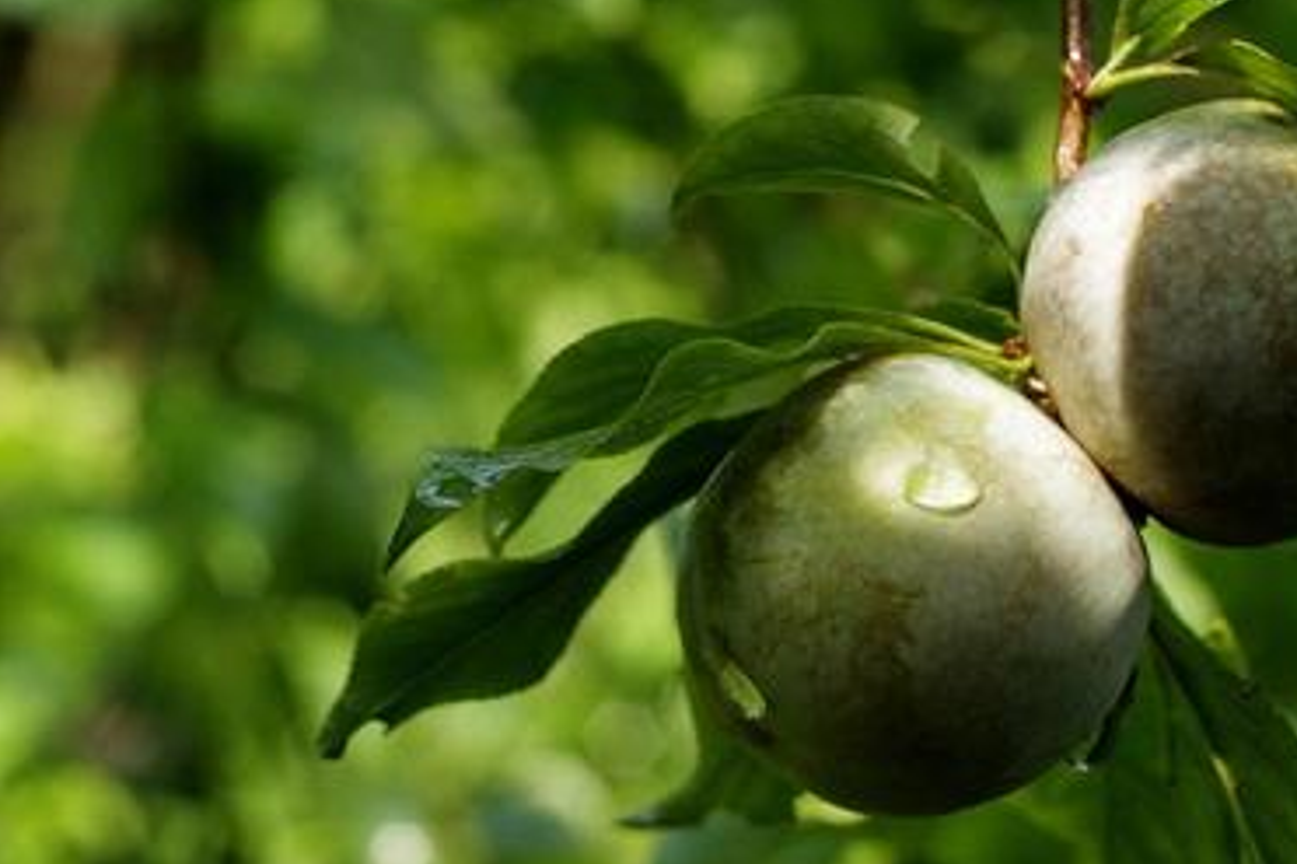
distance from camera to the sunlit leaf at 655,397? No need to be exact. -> I'd estimate 40 centimetres.
